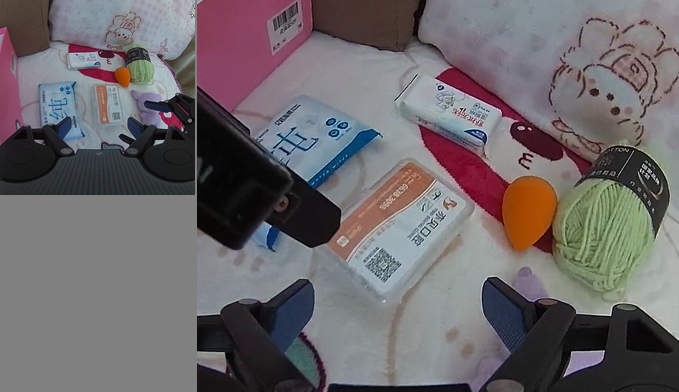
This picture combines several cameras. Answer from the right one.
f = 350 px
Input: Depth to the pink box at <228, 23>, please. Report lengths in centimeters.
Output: 21.4cm.
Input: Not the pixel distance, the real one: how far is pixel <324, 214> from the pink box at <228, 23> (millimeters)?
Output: 205mm.
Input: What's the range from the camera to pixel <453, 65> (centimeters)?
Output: 34.6cm.
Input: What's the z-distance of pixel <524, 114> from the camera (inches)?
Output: 13.0in.
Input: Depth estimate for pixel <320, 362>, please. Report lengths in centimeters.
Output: 18.2cm.
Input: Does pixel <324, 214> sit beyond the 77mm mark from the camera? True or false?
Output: True.
